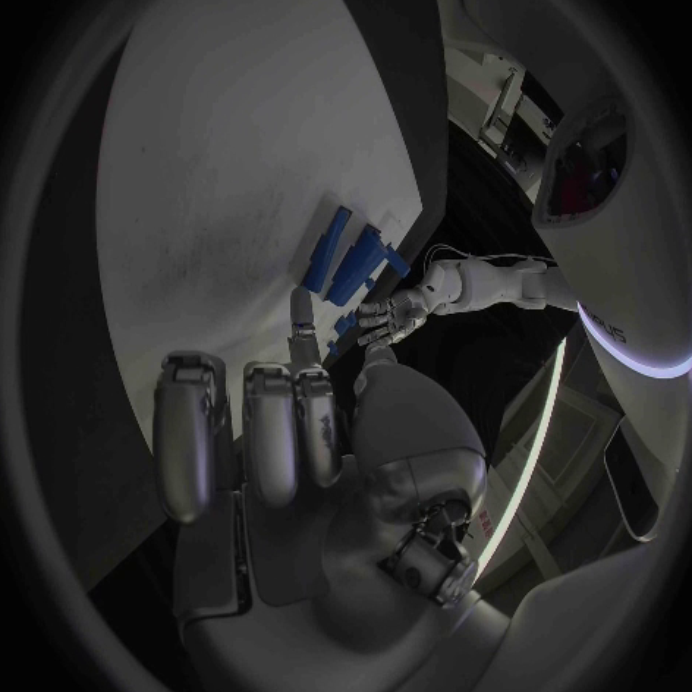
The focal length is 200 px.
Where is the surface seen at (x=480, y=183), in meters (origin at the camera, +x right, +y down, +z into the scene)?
(0.841, -0.806, 0.909)

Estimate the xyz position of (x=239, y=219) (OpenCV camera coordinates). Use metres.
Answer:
(-0.052, -0.050, 0.081)

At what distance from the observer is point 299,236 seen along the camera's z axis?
0.128m

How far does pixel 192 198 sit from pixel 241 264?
4.7 cm

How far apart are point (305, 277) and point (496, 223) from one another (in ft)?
4.488

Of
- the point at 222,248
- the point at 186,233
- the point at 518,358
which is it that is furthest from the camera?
the point at 518,358

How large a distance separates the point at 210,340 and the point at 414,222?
0.354 metres

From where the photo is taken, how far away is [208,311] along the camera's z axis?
0.329 feet

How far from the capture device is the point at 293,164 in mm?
84

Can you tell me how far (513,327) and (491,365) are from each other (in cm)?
24.8

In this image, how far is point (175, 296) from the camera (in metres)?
0.074

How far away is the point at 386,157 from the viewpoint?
0.138 meters

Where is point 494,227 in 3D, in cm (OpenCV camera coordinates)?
(92.7, -58.4, 94.3)

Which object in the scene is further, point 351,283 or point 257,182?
point 351,283

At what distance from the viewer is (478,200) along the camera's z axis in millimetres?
942

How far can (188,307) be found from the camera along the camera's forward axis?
0.278 feet

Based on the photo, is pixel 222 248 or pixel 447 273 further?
pixel 447 273

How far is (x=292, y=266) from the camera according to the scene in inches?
5.59

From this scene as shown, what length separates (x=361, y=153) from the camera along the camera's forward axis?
11.4 centimetres

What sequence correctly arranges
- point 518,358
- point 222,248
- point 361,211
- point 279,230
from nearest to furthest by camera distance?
point 222,248, point 279,230, point 361,211, point 518,358

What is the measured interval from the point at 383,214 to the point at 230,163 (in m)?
0.185

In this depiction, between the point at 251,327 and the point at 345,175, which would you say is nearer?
the point at 345,175
